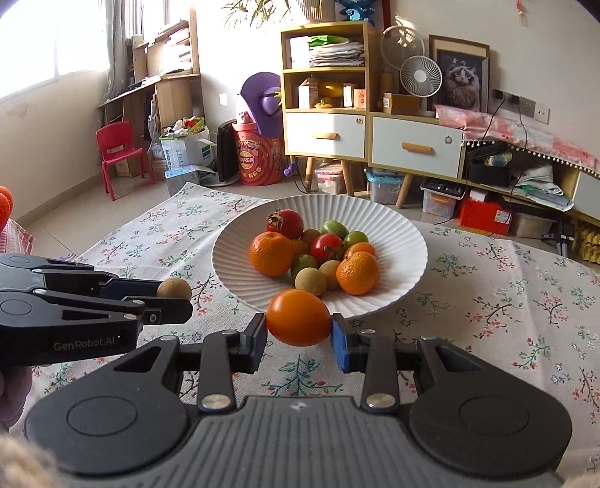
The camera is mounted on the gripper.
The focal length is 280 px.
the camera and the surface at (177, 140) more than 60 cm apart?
Yes.

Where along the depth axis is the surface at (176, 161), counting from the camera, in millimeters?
1489 mm.

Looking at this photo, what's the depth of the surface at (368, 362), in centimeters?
8 cm.

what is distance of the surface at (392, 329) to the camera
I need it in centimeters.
22 cm.

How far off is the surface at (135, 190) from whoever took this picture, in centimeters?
162 cm.

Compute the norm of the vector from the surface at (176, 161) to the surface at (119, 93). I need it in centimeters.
117 cm.

